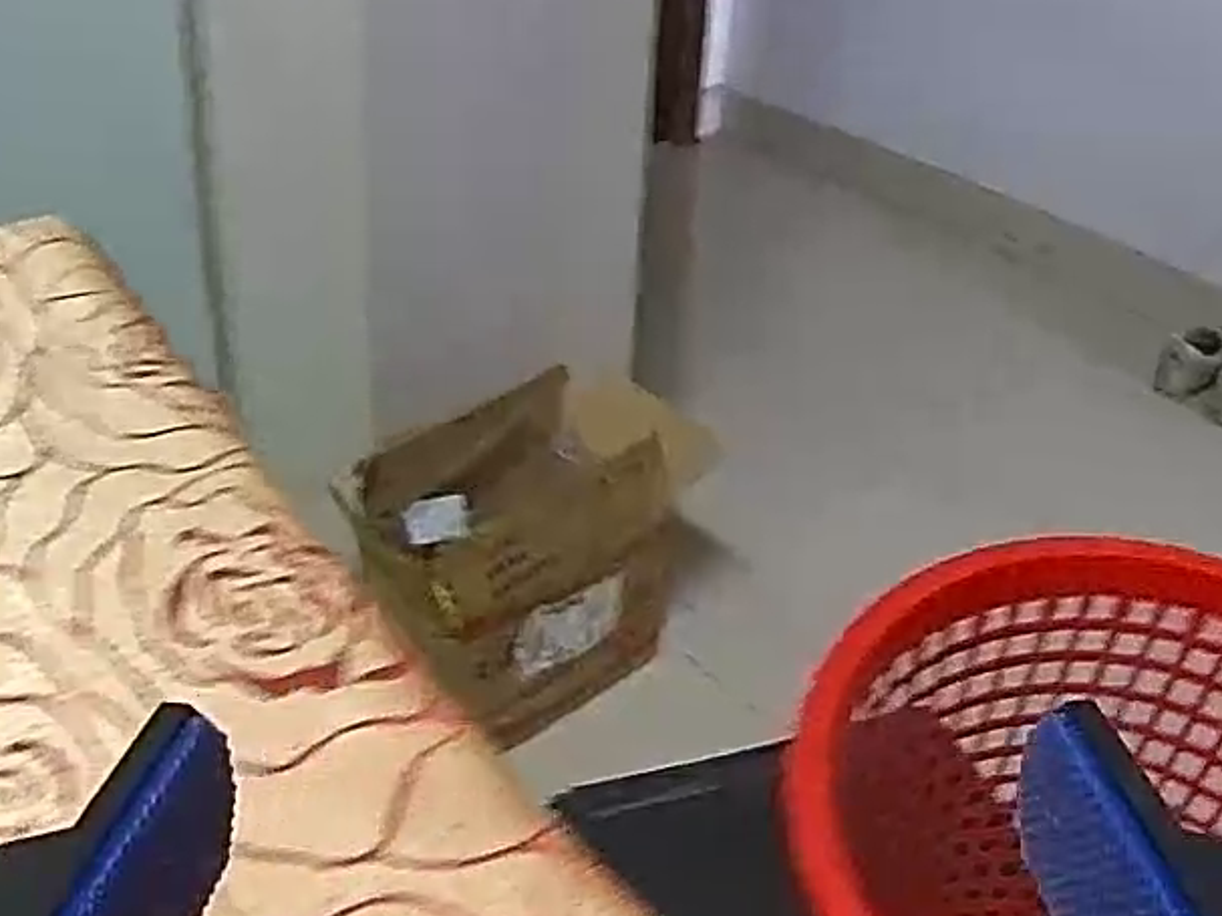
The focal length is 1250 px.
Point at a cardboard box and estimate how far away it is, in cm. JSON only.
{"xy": [534, 611], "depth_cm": 106.7}
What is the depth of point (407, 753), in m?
0.268
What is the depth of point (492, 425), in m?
1.142
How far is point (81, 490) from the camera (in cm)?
33.8
